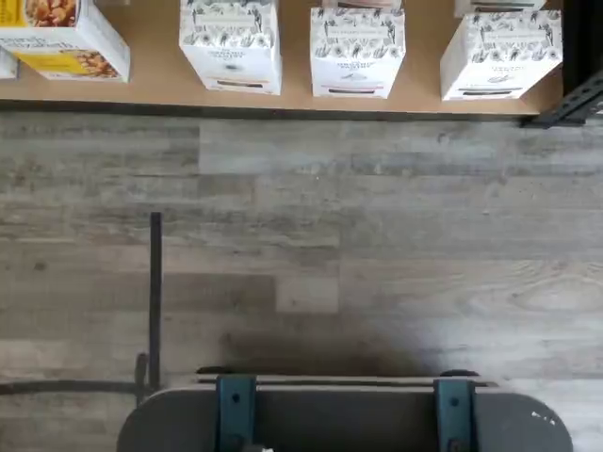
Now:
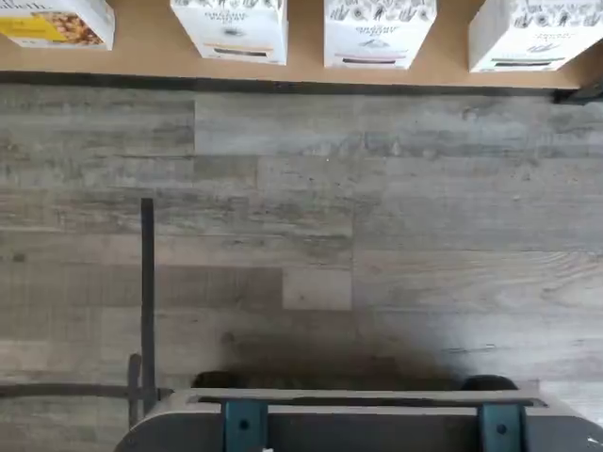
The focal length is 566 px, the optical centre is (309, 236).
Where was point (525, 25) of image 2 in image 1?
[481, 60]
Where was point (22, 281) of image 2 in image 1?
[42, 287]
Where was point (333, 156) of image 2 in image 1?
[322, 175]
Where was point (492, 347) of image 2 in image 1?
[466, 347]
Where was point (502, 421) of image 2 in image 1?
[455, 395]
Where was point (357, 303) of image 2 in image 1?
[343, 307]
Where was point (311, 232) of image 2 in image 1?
[302, 242]
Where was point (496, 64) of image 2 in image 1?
[463, 93]
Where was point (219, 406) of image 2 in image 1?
[214, 385]
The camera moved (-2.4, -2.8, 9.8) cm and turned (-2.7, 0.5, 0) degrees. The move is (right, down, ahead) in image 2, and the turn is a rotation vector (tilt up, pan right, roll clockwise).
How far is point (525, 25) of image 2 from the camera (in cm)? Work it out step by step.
In image 1: (481, 60)
Lens distortion: small
With the camera's turn undone = (481, 60) rotated by (2.7, -0.5, 0) degrees = (478, 31)
Disparity in x = 478 - 525 = -47 px
Pixels from centre = 478 - 309 = 169 px
Depth = (focal length · move right - pixels from centre · move ahead) / disparity = (566 · (-2.4) - 169 · 9.8) / (-47) = (-1358.4 - 1656.2) / (-47) = -3014.6 / (-47) = 64.1 cm
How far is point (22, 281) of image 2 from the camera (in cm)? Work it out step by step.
In image 1: (42, 287)
Lens distortion: small
With the camera's turn undone = (42, 287) rotated by (2.7, -0.5, 0) degrees = (37, 260)
Disparity in y = 260 - 281 = -21 px
Pixels from centre = 260 - 236 = 24 px
Depth = (focal length · move down - pixels from centre · move ahead) / disparity = (566 · (-2.8) - 24 · 9.8) / (-21) = (-1584.8 - 235.2) / (-21) = -1820 / (-21) = 86.7 cm
